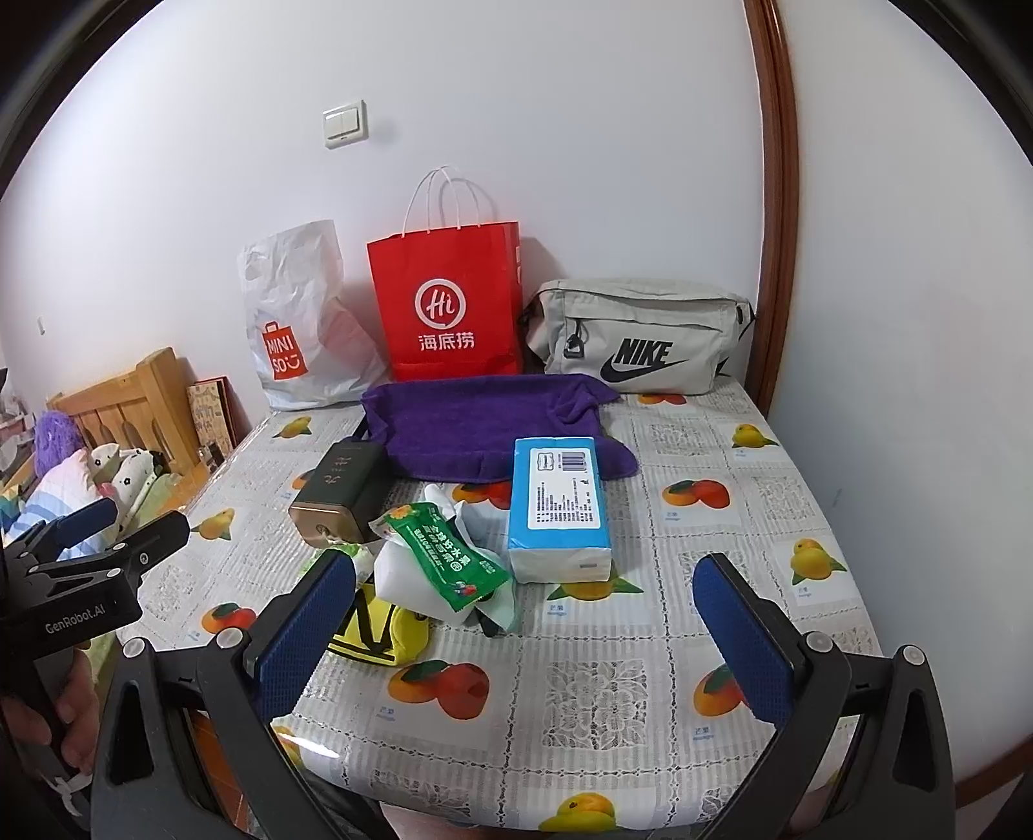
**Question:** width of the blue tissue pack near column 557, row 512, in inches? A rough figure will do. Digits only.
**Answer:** 3

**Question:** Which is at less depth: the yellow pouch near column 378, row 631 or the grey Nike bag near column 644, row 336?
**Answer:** yellow pouch

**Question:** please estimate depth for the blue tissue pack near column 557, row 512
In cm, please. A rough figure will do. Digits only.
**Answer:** 35

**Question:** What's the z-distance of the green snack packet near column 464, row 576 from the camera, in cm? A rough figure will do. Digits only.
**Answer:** 30

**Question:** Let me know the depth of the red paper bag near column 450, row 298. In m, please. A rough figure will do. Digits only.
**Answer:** 0.59

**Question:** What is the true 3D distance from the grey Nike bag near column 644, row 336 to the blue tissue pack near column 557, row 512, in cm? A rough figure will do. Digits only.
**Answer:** 36

